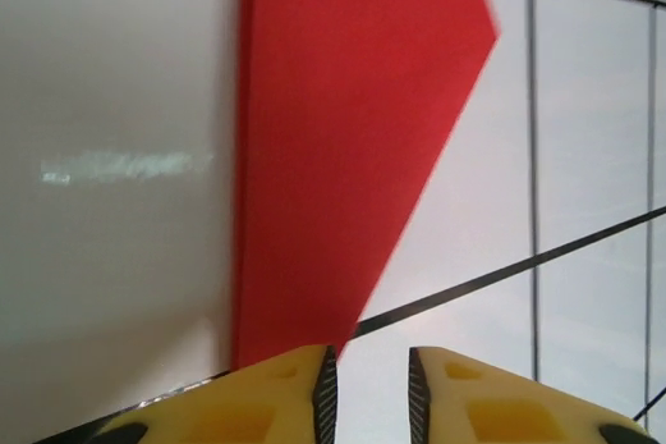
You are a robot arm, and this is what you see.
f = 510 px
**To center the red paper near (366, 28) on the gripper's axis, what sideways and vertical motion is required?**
left by 2 mm; up by 51 mm

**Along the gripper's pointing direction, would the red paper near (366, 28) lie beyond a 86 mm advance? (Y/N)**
N

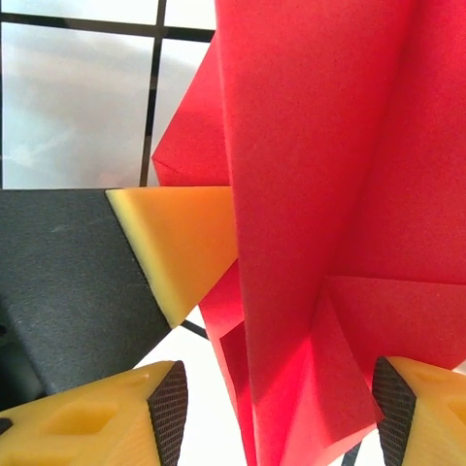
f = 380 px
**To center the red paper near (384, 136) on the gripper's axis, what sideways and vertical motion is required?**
right by 25 mm; up by 53 mm

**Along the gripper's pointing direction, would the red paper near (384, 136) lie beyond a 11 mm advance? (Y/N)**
Y

